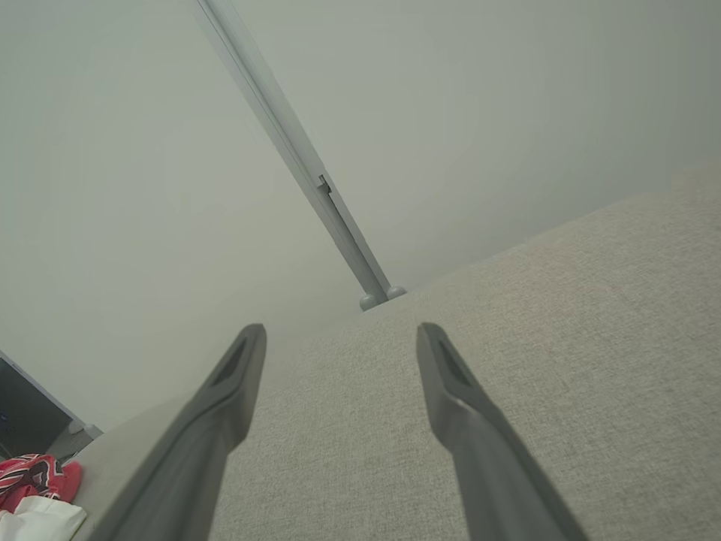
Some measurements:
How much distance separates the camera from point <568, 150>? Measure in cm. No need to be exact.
63 cm
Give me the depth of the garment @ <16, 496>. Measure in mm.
367 mm
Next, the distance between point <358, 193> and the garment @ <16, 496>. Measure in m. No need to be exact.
0.64 m
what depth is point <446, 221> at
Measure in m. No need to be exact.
0.69 m
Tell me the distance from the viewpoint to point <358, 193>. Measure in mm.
684 mm
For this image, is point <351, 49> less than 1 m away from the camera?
Yes
